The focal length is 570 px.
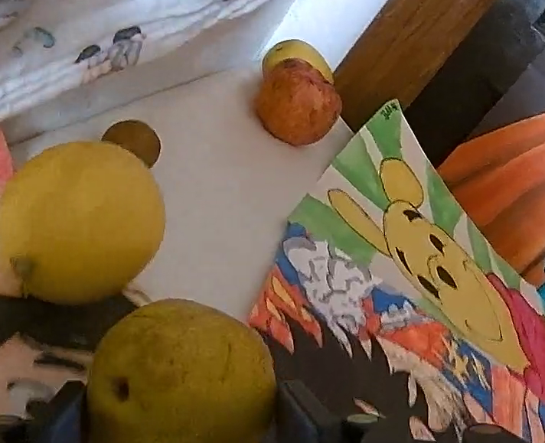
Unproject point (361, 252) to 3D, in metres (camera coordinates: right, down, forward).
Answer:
(0.058, 0.019, 0.368)

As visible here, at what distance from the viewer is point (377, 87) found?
514 millimetres

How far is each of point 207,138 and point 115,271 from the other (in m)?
0.188

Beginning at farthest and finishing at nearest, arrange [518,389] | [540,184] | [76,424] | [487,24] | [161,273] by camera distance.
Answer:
1. [540,184]
2. [487,24]
3. [518,389]
4. [161,273]
5. [76,424]

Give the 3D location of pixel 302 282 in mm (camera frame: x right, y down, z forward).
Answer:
(16, 31, 293)

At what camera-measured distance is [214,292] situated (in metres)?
0.243

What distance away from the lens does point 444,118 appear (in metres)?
0.719

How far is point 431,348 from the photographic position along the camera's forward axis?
31.5 centimetres

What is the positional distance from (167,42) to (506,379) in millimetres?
277

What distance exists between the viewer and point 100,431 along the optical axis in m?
0.123

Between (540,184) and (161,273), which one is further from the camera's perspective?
(540,184)

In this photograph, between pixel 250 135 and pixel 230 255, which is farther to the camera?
pixel 250 135

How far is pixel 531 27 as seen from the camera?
0.642 m

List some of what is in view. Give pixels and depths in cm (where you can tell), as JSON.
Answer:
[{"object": "round yellow fruit", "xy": [78, 220], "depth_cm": 15.9}, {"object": "red-orange apple", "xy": [295, 102], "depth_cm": 40.1}, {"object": "small brown fruit", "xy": [135, 140]}, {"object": "yellow-green pear-like fruit", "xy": [181, 389], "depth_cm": 12.1}]

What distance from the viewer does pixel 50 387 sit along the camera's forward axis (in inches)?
6.28

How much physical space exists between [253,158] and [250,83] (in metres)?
0.111

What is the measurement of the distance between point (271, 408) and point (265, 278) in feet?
0.469

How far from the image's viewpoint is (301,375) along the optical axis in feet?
0.770
